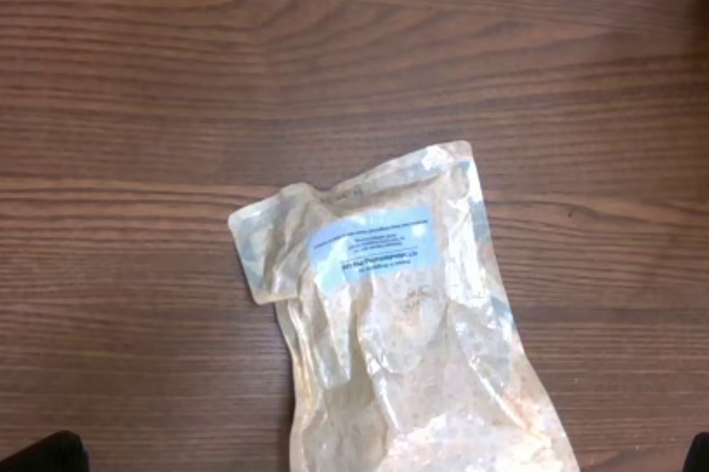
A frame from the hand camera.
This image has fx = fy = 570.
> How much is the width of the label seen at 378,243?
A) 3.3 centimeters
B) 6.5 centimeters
A
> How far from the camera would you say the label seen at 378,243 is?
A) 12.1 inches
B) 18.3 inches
A
